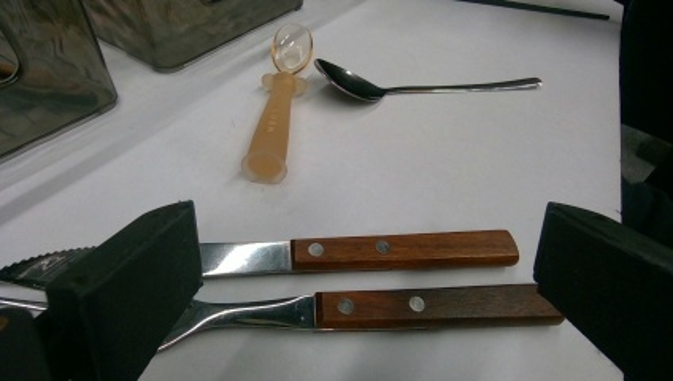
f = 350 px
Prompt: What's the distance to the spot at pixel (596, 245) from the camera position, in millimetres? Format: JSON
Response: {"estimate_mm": 69}

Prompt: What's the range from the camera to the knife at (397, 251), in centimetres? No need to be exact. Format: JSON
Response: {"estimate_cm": 14}

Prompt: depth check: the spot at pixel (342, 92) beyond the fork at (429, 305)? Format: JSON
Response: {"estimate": true}

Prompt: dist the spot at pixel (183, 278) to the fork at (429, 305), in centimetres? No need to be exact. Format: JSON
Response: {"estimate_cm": 9}

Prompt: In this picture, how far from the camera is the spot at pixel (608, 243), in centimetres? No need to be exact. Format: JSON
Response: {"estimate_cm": 7}

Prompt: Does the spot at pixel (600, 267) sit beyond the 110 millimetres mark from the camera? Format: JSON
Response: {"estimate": false}

